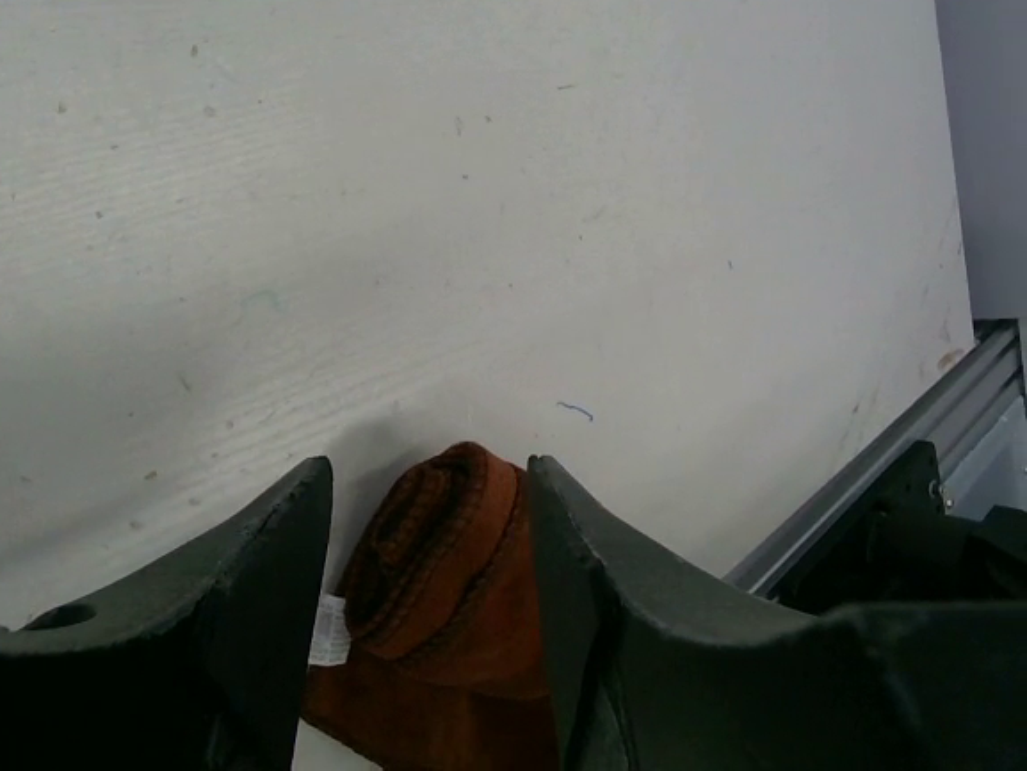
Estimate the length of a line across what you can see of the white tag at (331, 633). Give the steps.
Real span ~ 2.3 cm
Edge pixels: (326, 664), (338, 599)
Span in pixels = sqrt((338 - 326)**2 + (664 - 599)**2) = 66 px
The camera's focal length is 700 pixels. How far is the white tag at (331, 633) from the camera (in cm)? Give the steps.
Depth = focal length * real span / span in pixels = 700 * 2.3 / 66 = 24.4 cm
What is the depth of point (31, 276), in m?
0.194
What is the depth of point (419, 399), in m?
0.269
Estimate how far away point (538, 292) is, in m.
0.301
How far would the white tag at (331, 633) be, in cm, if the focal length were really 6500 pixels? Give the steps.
Depth = focal length * real span / span in pixels = 6500 * 2.3 / 66 = 226.5 cm
